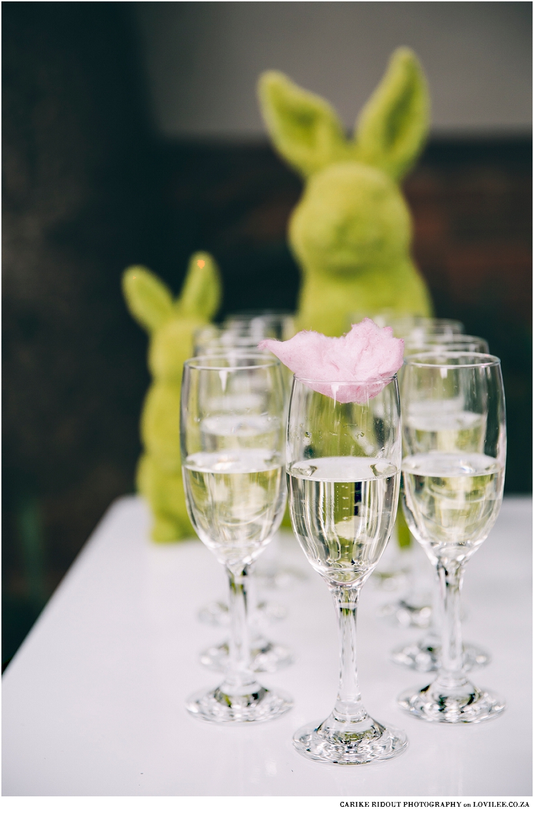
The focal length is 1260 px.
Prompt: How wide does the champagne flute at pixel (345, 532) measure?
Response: about 0.049 meters

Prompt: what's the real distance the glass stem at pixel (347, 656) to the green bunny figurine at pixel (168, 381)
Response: about 0.385 meters

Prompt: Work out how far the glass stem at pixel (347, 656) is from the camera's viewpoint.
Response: about 0.675 meters

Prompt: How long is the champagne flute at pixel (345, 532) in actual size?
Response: about 0.198 meters

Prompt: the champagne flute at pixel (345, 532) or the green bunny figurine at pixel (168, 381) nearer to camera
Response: the champagne flute

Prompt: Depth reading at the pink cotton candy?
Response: about 0.649 meters

